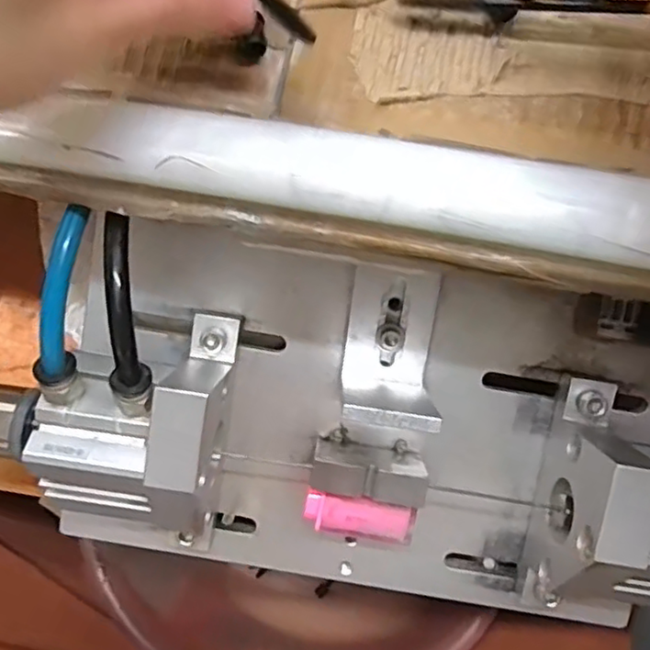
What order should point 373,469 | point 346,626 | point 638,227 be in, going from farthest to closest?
point 346,626, point 373,469, point 638,227

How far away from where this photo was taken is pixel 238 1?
0.18 m

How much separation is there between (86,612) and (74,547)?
0.05 m

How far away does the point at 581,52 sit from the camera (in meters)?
0.21

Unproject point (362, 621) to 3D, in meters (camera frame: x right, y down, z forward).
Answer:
(0.034, 0.271, 0.575)

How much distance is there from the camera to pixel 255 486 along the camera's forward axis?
301mm

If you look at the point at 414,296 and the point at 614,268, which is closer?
the point at 614,268

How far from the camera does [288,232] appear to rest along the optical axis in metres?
0.21

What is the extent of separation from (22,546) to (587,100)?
0.45 metres

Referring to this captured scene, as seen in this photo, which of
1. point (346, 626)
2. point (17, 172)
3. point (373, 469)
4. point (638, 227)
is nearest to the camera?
point (638, 227)

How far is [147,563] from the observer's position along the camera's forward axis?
21.62 inches

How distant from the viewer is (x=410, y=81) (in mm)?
214

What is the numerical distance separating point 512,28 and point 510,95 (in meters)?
0.03

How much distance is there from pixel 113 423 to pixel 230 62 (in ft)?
0.45

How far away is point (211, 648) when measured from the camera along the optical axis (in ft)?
1.75

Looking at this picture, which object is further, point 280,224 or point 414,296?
point 414,296

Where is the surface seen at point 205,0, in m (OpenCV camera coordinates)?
(-0.033, -0.090, 0.175)

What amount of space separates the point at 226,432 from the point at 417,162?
0.530 feet

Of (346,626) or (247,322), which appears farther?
(346,626)

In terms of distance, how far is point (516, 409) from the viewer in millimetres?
290

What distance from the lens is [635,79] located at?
8.32 inches

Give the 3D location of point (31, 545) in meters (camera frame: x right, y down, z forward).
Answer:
(-0.209, 0.157, 0.450)

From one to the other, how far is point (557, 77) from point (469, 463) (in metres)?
0.17
